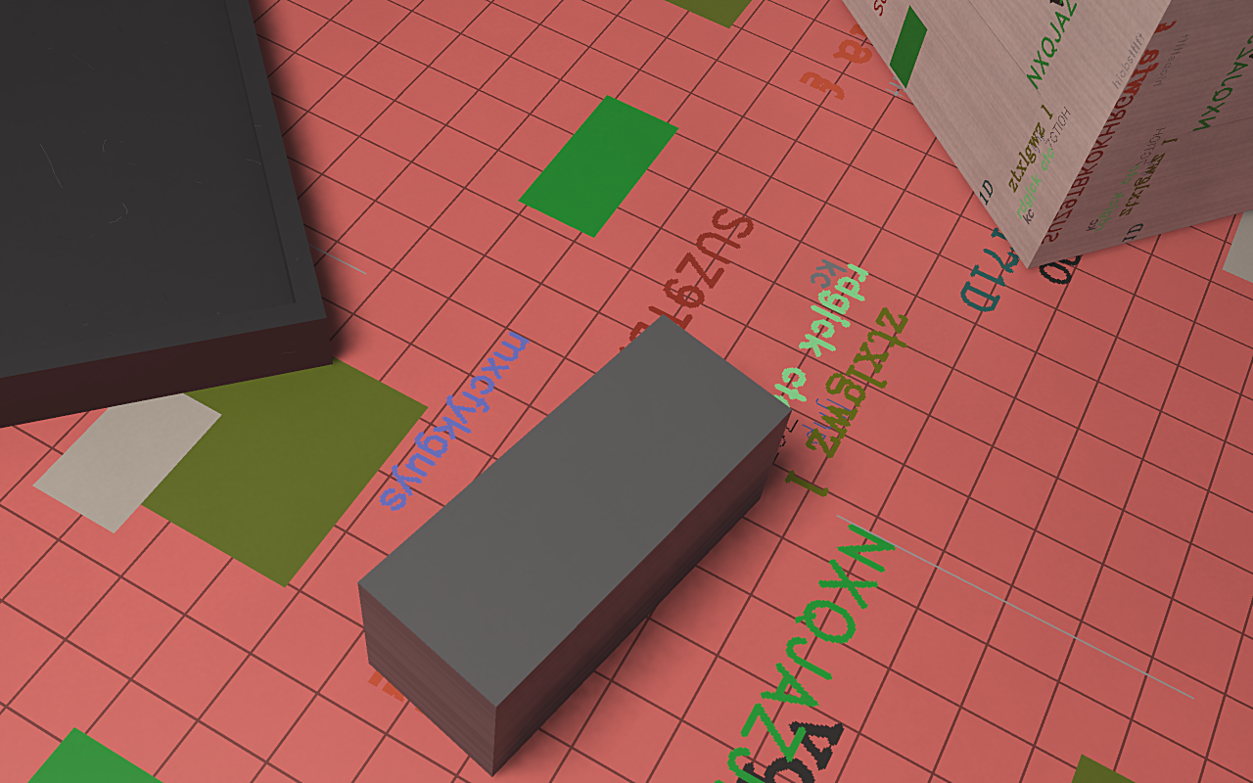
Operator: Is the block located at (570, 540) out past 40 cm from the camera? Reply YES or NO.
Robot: NO
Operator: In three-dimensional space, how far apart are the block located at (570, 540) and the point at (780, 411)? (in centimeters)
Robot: About 3.8 cm
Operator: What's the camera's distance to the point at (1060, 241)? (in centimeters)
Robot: About 25.0 cm
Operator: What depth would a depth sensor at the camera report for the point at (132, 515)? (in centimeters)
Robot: About 20.7 cm
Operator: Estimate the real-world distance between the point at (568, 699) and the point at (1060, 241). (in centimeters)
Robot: About 12.6 cm
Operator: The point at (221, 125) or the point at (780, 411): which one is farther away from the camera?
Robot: The point at (221, 125)
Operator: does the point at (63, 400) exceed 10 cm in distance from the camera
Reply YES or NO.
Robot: YES
